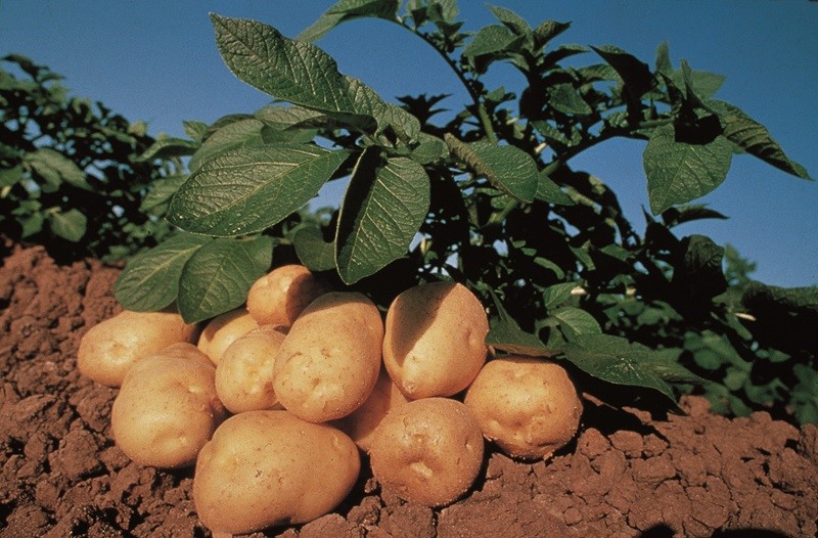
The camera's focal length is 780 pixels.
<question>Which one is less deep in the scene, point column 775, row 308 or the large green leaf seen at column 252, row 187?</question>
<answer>The large green leaf seen at column 252, row 187.</answer>
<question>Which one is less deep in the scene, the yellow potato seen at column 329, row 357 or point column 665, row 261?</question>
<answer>The yellow potato seen at column 329, row 357.</answer>
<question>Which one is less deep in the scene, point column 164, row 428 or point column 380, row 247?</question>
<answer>Point column 380, row 247.</answer>
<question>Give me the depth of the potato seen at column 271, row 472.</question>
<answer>It's 439 mm away.</answer>
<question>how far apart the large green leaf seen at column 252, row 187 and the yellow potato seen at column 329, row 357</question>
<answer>114 mm</answer>
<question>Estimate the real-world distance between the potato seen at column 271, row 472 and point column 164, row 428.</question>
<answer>My estimate is 87 mm.</answer>
